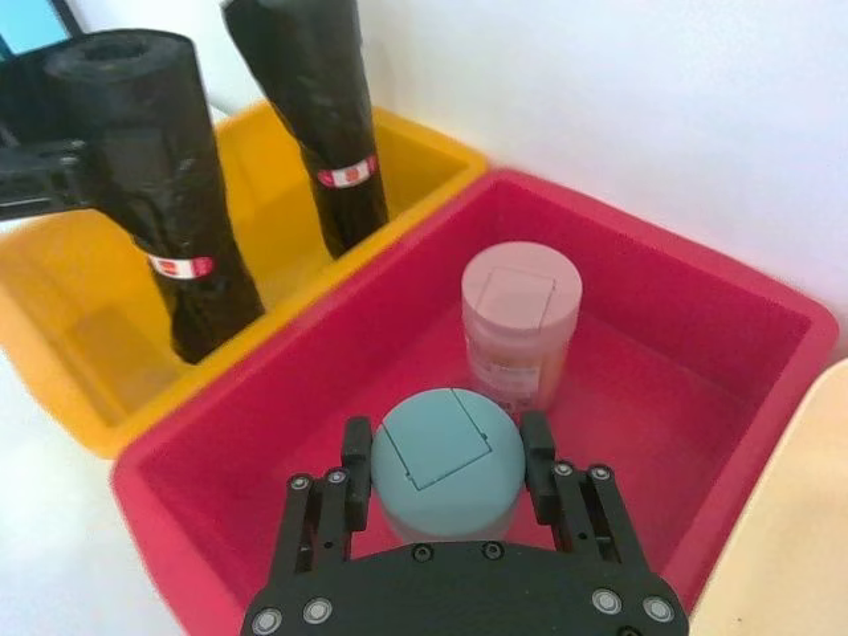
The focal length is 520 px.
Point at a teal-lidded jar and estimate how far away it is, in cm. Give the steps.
Pixel: (444, 478)
Endpoints: (371, 464), (525, 464)
Size in the image = 525 - 371 = 154 px
Physical size: about 4.5 cm
Distance from the camera = focal length * physical size / size in the image = 520 * 4.5 / 154 = 15.2 cm
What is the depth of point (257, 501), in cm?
24.5
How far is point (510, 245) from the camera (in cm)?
23.0
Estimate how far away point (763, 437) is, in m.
0.176
